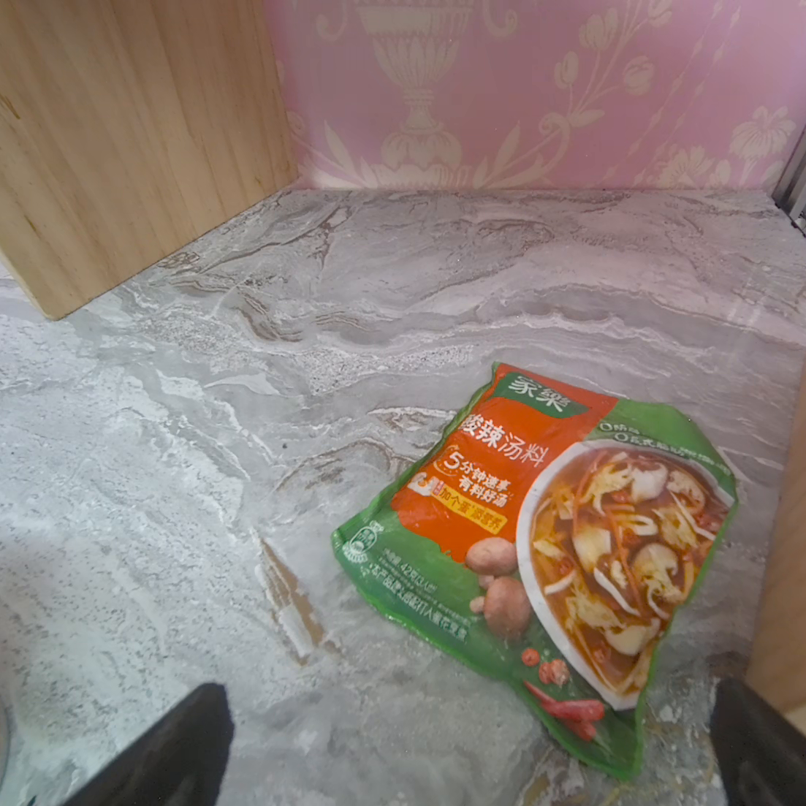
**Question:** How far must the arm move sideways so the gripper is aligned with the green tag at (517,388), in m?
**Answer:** 0.027 m to the right

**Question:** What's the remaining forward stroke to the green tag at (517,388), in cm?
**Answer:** 15.3 cm

